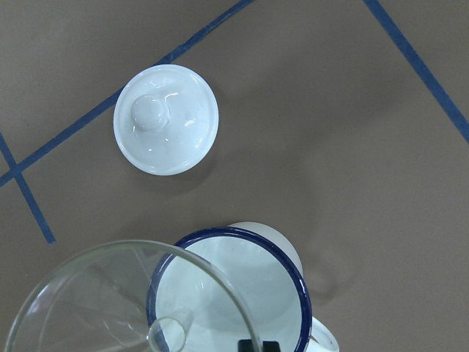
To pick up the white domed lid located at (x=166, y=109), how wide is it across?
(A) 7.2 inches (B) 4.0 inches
B
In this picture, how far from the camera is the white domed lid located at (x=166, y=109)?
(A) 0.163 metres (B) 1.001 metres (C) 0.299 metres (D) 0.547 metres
C
